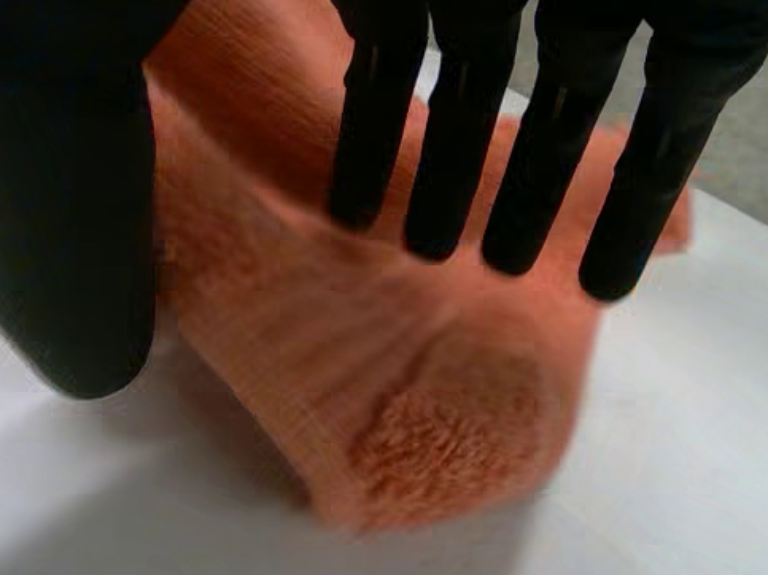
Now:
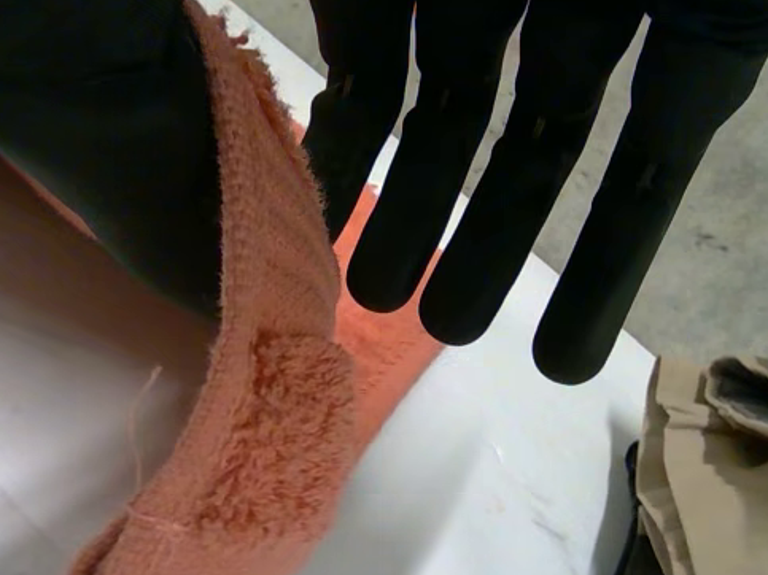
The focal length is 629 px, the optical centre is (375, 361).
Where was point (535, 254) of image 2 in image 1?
[748, 216]
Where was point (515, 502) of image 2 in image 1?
out of view
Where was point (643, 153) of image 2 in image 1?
on the gripper
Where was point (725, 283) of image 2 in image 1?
out of view
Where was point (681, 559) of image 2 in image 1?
out of view
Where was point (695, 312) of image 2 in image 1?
out of view
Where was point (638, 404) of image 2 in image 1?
out of view
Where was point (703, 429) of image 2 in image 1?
out of view
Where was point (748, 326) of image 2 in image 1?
out of view
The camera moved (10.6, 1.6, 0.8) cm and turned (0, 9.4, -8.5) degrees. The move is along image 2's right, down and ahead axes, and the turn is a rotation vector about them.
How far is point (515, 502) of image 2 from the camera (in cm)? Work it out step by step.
Match in image 1: out of view, so can't triangulate
Estimated depth ≈ 26.1 cm
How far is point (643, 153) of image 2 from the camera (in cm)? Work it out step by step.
Match in image 1: it moves with the camera, so can't triangulate
Estimated depth ≈ 11.5 cm
